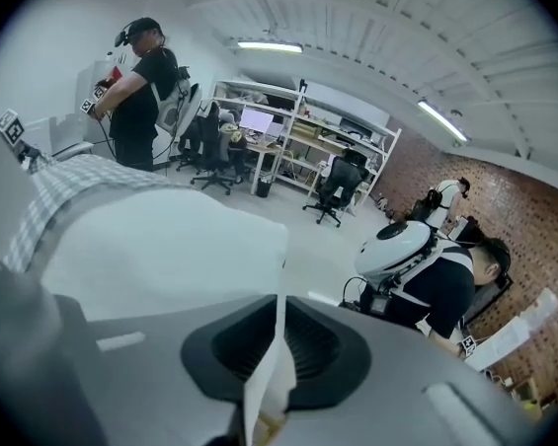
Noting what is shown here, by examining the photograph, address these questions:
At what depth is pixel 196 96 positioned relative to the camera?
926 millimetres

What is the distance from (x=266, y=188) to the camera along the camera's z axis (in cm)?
246.1

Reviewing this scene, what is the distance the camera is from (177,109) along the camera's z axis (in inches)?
33.49

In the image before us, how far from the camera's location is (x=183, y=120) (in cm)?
94.0

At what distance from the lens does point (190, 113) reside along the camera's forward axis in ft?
3.143

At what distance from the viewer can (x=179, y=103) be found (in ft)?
2.745

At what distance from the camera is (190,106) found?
91.9 cm
